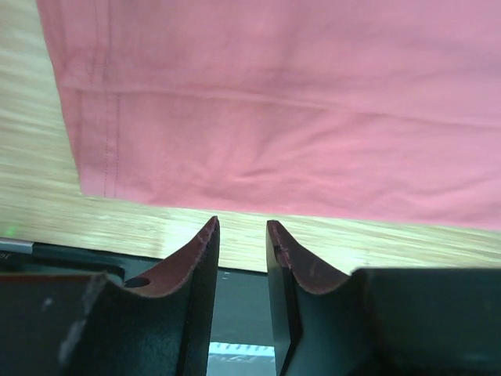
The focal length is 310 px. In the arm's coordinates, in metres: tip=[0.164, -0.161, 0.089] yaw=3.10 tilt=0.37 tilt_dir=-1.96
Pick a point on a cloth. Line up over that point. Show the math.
Cloth: pixel (340, 109)
Spot straight below the gripper: (230, 160)
Gap right in the image ≈ 0.073 m
Gap up in the image ≈ 0.035 m
Image right, in the arm's axes = (cos(yaw), sin(yaw)) = (cos(3.10), sin(3.10)) = (-0.999, 0.042)
Image up, in the arm's axes = (-sin(yaw), cos(yaw)) = (-0.042, -0.999)
Move = gap right * image right + gap up * image up = 0.073 * (-0.999, 0.042) + 0.035 * (-0.042, -0.999) = (-0.074, -0.032) m
Target = tip + move = (0.164, -0.161) + (-0.074, -0.032) = (0.090, -0.193) m
Distance to move = sqrt((-0.074)^2 + (-0.032)^2) = 0.081 m
Already lined up (within 0.02 m)? 0.081 >= 0.02, so no
